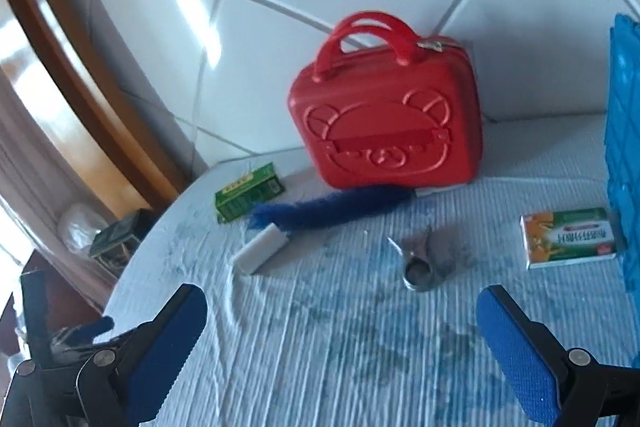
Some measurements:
Of the green box located at (249, 190) and the small orange-and-white box located at (569, 237), which lies nearer to the camera?
the small orange-and-white box

What does the dark blue bristle brush located at (335, 207) measure across?
6 centimetres

Calculate the distance from the metal clip located at (421, 261) to the small orange-and-white box located at (569, 237).
22 centimetres

i need the depth for the red bear-embossed case located at (386, 125)
46 centimetres

How far into the scene is the white paper roll located at (262, 248), counting from the camera?
55 centimetres

